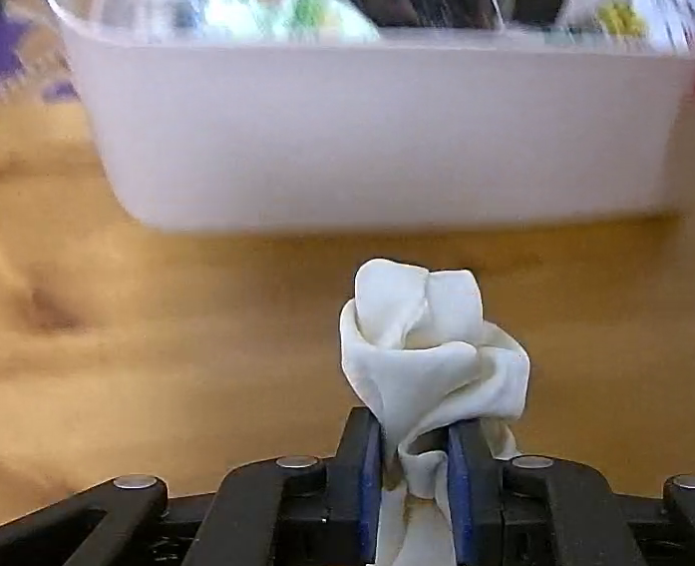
If you stretched a string from point column 335, row 59 straight to the wooden worktop near column 19, row 315, how long would it be? I need it in cm. Number only. 17.0
If you stretched a string from point column 500, row 475 straight to point column 130, row 360, how long would it be? I need it in cm. Number only. 20.5
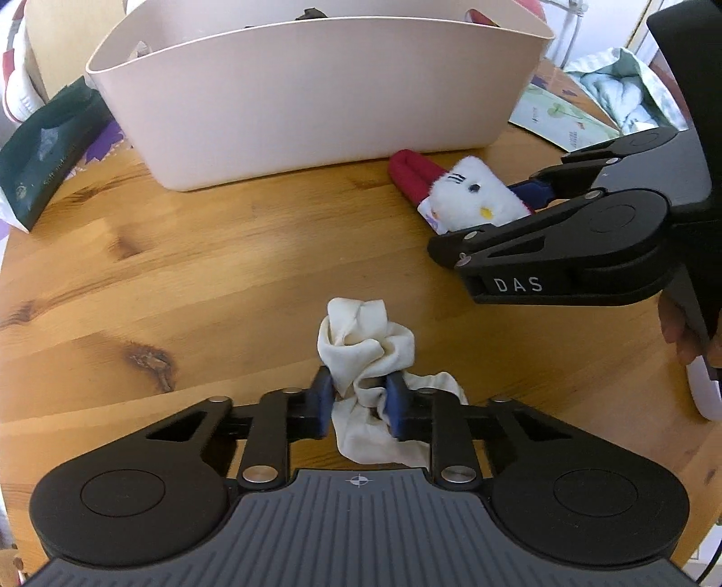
If you stretched a string from the wooden desk near column 180, row 270 straight to point column 404, row 408, how long would it be? I need it in cm. Number only. 16.8
If you stretched a string from the crumpled white cloth near column 370, row 361 straight to the beige bin near column 315, row 104, how long would it be? I need it in cm. Number only. 13.7
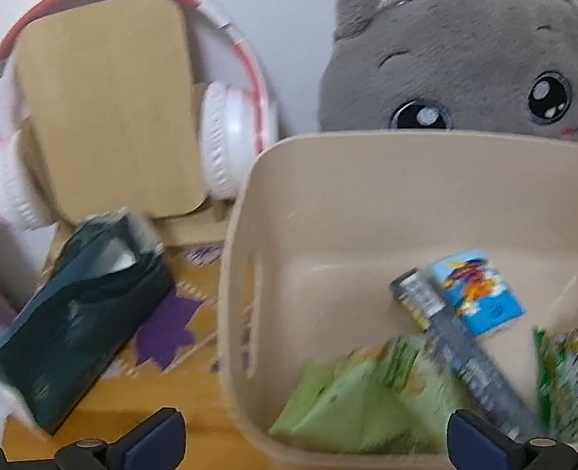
If you stretched a string from the dark slim box near column 468, row 357 straight to the green snack bag near column 364, row 400, how long would it be? I need it in cm. Number only. 11.2
If you stretched a string from the beige bin near column 448, row 188 straight to the small tissue pack near column 478, row 291, how long would it be? I need it in cm. Number only. 7.8
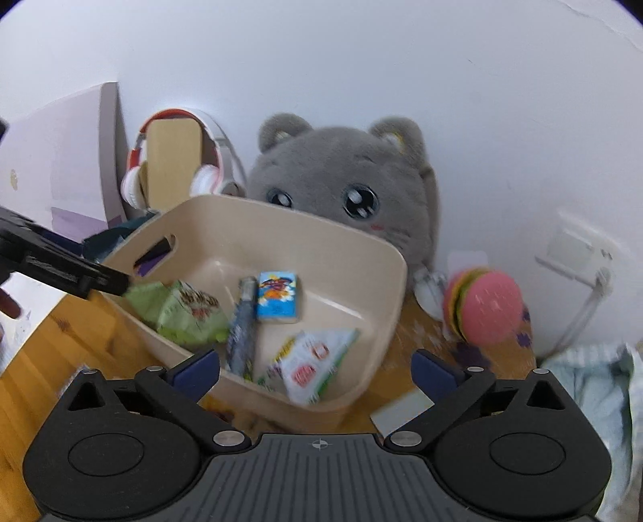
If you stretched a string from the slim box near column 241, row 329 straight to point column 164, row 238, how long would it be? I need it in cm. Number only. 16.2
If you stretched a string from the packet near column 313, row 360 straight to the pink burger toy near column 486, row 306, how long would it be? I need it in cm. Number only. 18.8
